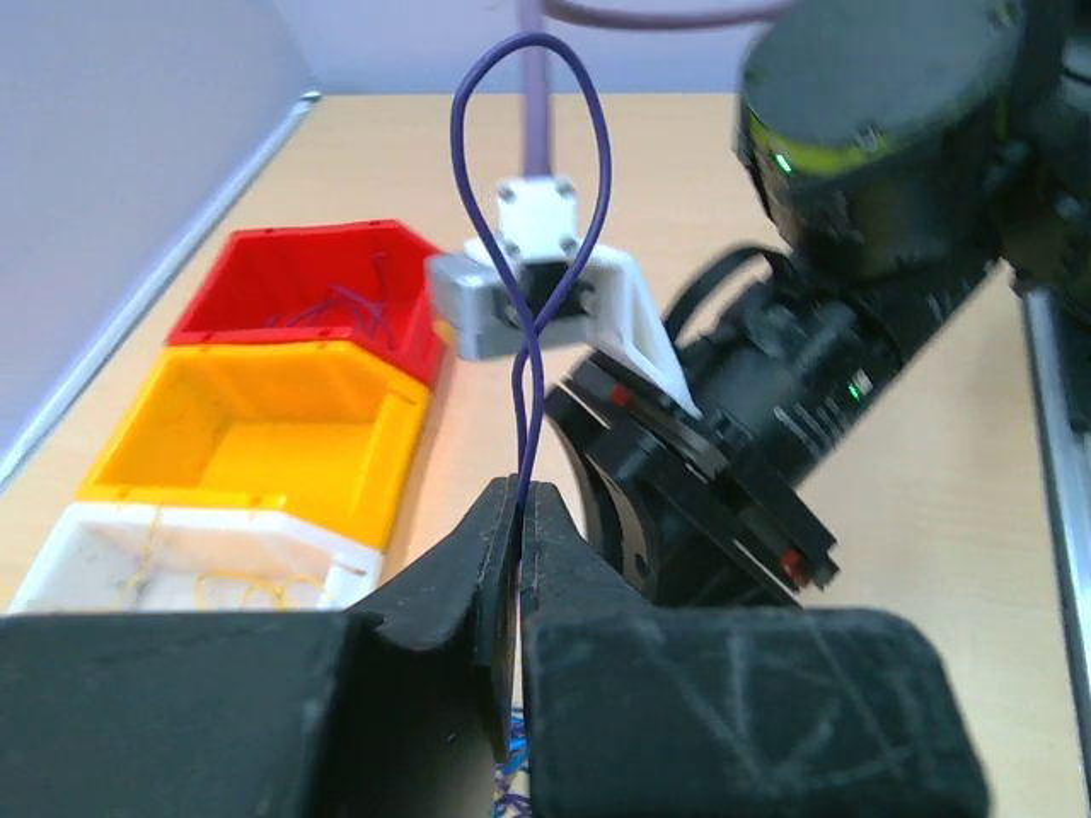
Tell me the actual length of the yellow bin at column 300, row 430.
Approximately 18.0 cm.
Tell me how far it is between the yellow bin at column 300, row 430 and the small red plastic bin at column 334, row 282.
Approximately 12.8 cm.
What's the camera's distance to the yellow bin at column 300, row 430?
Approximately 48.7 cm.
